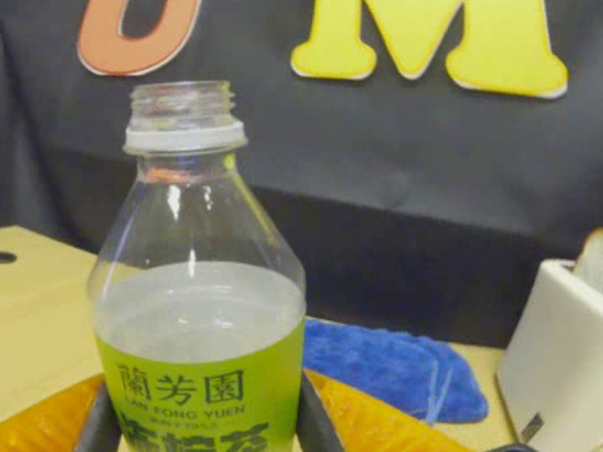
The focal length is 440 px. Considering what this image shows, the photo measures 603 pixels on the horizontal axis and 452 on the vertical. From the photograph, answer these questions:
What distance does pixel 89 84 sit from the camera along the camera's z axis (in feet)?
2.32

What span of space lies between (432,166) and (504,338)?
10.51 inches

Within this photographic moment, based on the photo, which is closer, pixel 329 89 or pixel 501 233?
pixel 501 233

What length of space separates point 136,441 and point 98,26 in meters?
0.87

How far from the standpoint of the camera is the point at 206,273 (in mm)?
95

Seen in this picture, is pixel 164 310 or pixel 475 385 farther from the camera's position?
pixel 475 385

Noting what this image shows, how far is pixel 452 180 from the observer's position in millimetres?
483

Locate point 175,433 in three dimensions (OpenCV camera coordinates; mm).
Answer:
(-29, 61, 96)

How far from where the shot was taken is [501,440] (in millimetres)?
323

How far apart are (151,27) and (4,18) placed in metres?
0.58

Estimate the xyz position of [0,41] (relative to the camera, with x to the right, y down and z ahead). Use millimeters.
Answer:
(-779, -551, 834)

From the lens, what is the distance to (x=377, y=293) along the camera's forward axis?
0.55 meters

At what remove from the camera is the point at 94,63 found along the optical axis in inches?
27.68

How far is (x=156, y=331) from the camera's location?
89 millimetres

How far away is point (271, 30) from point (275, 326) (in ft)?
1.90

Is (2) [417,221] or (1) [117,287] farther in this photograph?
(2) [417,221]

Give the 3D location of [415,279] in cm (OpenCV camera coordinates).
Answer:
(14.3, 7.6, 52.3)

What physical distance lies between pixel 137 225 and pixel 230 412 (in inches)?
2.24

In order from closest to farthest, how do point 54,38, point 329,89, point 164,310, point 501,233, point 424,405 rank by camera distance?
1. point 164,310
2. point 424,405
3. point 501,233
4. point 329,89
5. point 54,38

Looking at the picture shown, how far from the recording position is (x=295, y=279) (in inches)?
4.32

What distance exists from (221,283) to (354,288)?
18.75 inches

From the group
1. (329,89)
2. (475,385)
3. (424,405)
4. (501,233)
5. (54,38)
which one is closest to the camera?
(424,405)

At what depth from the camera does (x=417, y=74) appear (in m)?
0.49
